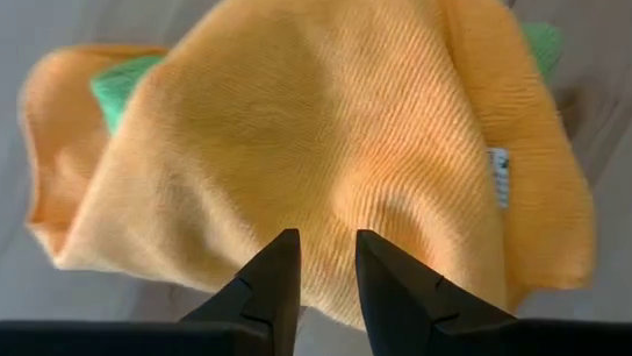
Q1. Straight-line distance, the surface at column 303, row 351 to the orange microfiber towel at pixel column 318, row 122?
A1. 12.7 cm

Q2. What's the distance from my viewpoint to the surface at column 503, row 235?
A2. 13.7 cm

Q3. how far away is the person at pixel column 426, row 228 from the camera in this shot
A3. person not visible

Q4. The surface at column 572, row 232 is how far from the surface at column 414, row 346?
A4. 10.6 cm

